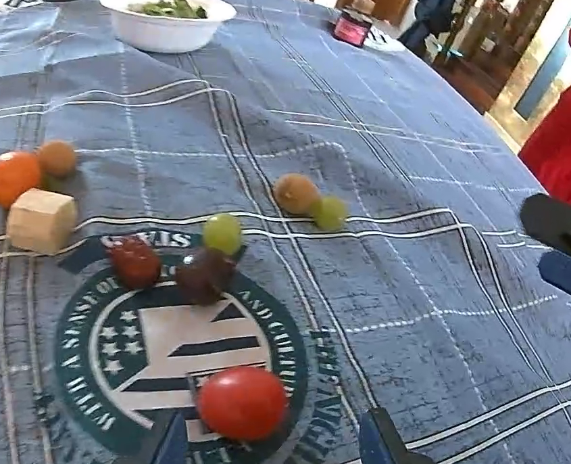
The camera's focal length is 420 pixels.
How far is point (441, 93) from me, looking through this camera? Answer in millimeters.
618 mm
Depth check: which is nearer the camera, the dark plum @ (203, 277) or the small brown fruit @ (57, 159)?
The dark plum
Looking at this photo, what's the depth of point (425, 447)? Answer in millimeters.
179 mm
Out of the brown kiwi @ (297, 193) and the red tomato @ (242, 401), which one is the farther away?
The brown kiwi
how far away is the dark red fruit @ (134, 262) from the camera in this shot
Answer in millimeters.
194 mm
